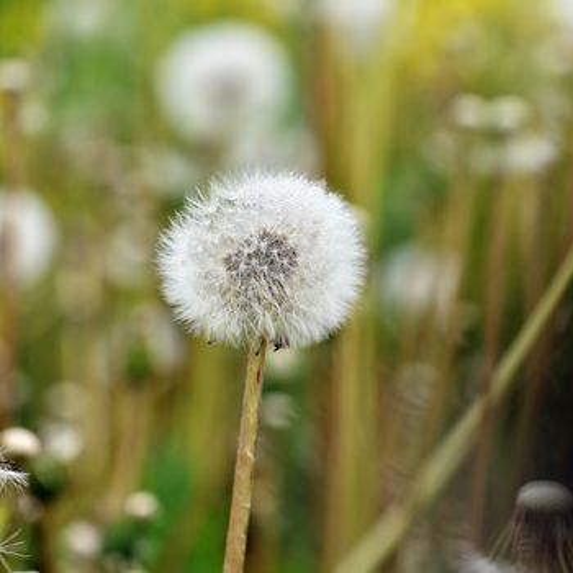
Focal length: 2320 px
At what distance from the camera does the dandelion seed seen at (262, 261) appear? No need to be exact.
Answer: 20 in
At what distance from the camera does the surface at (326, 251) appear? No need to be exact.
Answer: 20 in
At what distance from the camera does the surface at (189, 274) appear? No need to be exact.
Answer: 20 in
